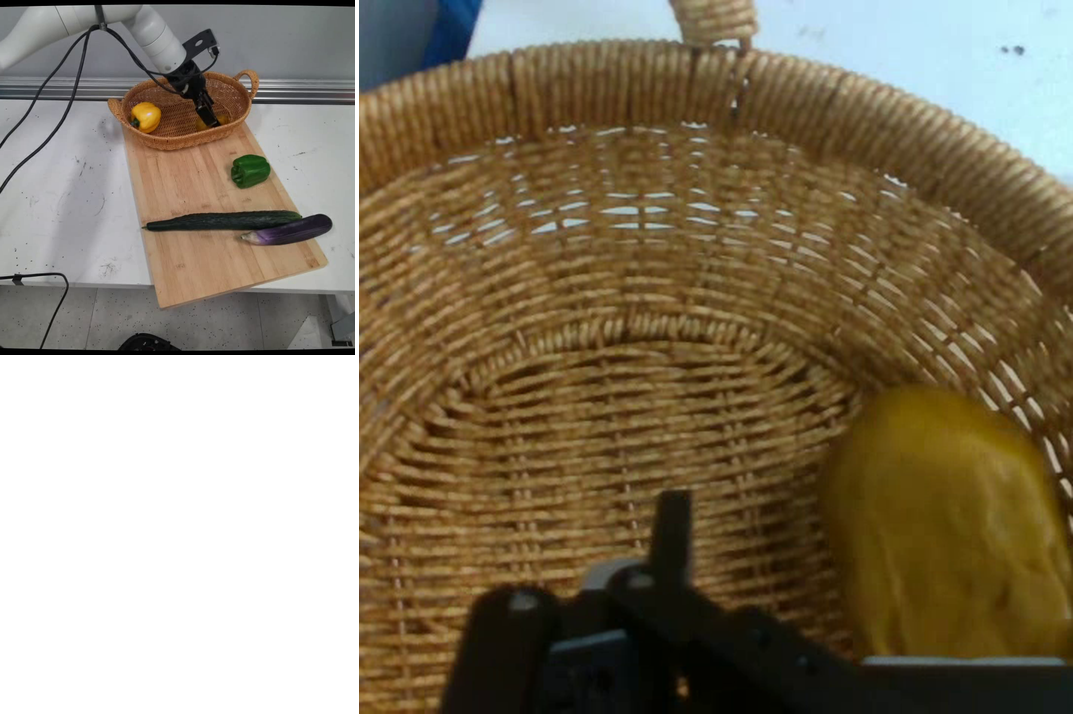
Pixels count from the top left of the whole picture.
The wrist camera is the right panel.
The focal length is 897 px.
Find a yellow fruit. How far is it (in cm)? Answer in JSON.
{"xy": [950, 542], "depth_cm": 18.8}
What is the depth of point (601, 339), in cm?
26.2
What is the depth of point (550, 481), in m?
0.250
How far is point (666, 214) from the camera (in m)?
0.245
